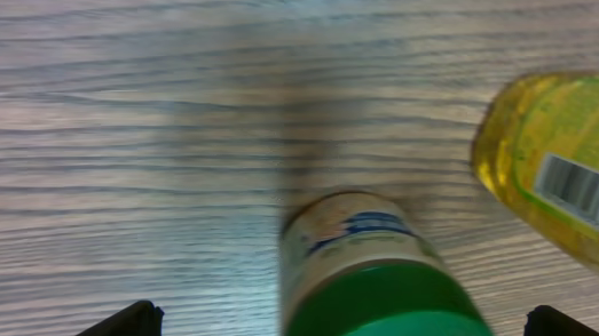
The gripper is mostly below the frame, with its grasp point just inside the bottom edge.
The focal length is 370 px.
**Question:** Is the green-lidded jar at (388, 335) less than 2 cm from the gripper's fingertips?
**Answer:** yes

